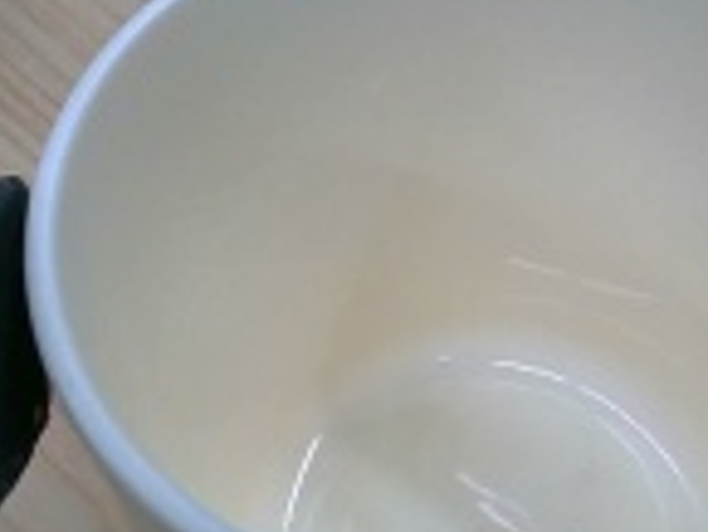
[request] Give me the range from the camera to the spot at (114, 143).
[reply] 0.094 metres
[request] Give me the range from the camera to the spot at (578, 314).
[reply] 0.148 metres
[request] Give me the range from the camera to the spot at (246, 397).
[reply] 0.133 metres
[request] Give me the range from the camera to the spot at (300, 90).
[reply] 0.116 metres
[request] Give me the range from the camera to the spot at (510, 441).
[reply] 0.149 metres
